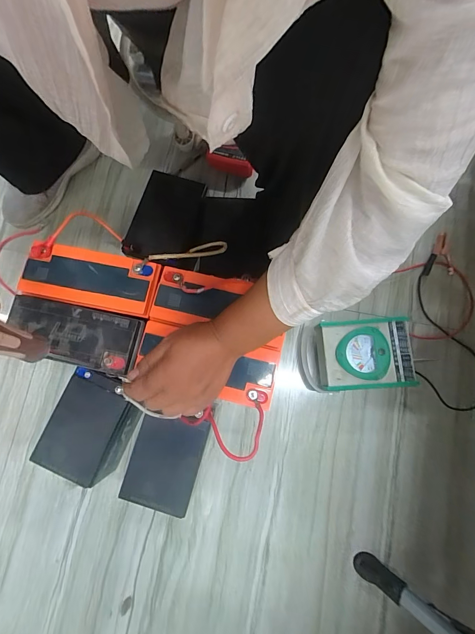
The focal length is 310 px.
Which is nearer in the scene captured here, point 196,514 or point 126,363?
point 126,363

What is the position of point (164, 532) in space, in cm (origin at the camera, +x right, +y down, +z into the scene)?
(-12.4, 36.5, 53.0)

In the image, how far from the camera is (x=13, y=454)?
559 mm

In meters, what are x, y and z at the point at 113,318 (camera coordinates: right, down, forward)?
(-0.166, 0.002, 0.418)

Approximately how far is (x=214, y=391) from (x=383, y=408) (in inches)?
14.37

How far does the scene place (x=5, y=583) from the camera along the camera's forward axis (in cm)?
52.2

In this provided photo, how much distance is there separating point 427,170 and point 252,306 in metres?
0.180

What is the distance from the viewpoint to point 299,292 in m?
0.289

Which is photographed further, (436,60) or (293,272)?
(293,272)

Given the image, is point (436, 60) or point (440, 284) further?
point (440, 284)

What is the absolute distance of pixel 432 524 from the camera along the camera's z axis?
1.746 ft

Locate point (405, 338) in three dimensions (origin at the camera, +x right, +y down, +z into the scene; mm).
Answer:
(278, 36, 518)

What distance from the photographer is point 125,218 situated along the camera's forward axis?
0.638m

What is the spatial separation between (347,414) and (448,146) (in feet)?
1.530

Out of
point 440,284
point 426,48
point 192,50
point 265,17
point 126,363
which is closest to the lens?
point 265,17

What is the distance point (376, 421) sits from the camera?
558mm

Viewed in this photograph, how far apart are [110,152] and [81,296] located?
18.8 cm

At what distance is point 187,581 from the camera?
1.695 ft

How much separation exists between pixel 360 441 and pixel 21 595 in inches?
24.54

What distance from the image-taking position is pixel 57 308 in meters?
0.421

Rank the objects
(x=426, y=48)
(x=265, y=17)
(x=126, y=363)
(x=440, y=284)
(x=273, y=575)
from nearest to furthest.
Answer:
(x=265, y=17) < (x=426, y=48) < (x=126, y=363) < (x=273, y=575) < (x=440, y=284)

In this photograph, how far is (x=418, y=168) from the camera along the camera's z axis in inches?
7.93
